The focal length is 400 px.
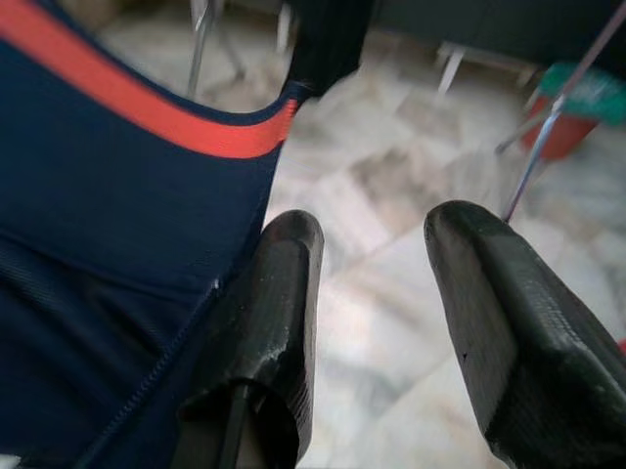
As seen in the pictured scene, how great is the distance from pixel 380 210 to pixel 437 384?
489 millimetres

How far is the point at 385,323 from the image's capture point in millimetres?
918

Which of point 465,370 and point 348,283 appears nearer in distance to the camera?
point 465,370

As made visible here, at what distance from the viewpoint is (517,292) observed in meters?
0.061

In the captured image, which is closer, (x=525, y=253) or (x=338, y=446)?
(x=525, y=253)

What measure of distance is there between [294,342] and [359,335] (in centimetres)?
87.2

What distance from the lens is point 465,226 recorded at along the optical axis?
81 mm

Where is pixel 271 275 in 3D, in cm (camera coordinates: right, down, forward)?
(-0.7, 0.7, 6.6)

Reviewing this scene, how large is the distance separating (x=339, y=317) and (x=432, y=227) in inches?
33.05

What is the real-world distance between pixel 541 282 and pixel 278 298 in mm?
42

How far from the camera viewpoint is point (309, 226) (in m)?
0.087

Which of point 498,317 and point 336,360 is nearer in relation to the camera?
point 498,317

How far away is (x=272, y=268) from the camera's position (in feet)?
0.220

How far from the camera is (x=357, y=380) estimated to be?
83.7 centimetres

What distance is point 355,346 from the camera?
87.9 cm

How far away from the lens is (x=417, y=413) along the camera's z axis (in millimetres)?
815

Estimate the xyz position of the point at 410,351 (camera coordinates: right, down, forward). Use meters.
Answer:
(0.214, 0.274, 0.888)

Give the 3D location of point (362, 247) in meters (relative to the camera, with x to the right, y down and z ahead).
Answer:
(0.124, 0.046, 1.042)

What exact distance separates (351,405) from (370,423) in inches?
1.92

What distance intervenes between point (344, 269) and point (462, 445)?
1.478 ft

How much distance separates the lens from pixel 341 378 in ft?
2.743
